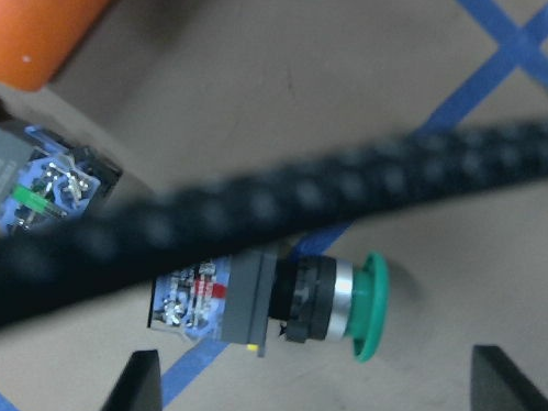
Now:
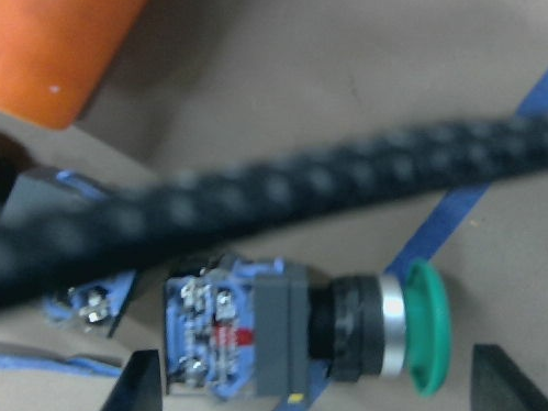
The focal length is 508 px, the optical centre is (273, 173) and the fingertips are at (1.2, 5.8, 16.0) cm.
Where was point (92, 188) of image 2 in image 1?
[55, 142]
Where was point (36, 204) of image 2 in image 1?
[5, 153]
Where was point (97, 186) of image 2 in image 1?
[61, 141]
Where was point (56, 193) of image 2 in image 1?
[21, 144]
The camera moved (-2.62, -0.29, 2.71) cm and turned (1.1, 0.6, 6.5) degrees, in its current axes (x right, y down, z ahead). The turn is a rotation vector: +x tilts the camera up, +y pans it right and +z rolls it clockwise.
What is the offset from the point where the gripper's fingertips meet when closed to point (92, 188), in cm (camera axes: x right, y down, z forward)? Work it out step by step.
Match in image 1: (55, 142)
Lens distortion: small
Corrected for the turn = (55, 142) rotated by (-1.1, -0.6, -6.5) degrees = (47, 177)
Disparity in x = 47 - 92 = -45 px
Pixels from centre = 47 - 273 = -226 px
Depth = (focal length × move right - pixels from centre × move ahead) / disparity = (508 × (-2.62) - (-226) × 2.71) / (-45) = (-1330.96 - (-612.46)) / (-45) = -718.5 / (-45) = 16.0 cm
Right of the camera = (x - centre x) × depth / focal length = (92 - 273) × 16.0 / 508 = -5.7 cm
Down from the camera = (y - centre y) × depth / focal length = (188 - 173) × 16.0 / 508 = 0.5 cm
From the fingertips = (right, down, depth) - fingertips = (-5.7, 0.5, 16.0) - (1.2, 5.8, 16.0) = (-6.9, -5.3, 0.0) cm
Between the fingers? no
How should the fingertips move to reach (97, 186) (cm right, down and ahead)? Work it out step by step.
Match in image 1: (61, 141)
Lens distortion: small
Corrected for the turn = (61, 141) rotated by (-1.1, -0.6, -6.5) degrees = (53, 175)
Disparity in x = 53 - 97 = -44 px
Pixels from centre = 53 - 273 = -220 px
Depth = (focal length × move right - pixels from centre × move ahead) / disparity = (508 × (-2.62) - (-220) × 2.71) / (-44) = (-1330.96 - (-596.2)) / (-44) = -734.76 / (-44) = 16.7 cm
Right of the camera = (x - centre x) × depth / focal length = (97 - 273) × 16.7 / 508 = -5.8 cm
Down from the camera = (y - centre y) × depth / focal length = (186 - 173) × 16.7 / 508 = 0.4 cm
From the fingertips = (right, down, depth) - fingertips = (-5.8, 0.4, 16.7) - (1.2, 5.8, 16.0) = (-7.0, -5.4, 0.7) cm
Between the fingers? no
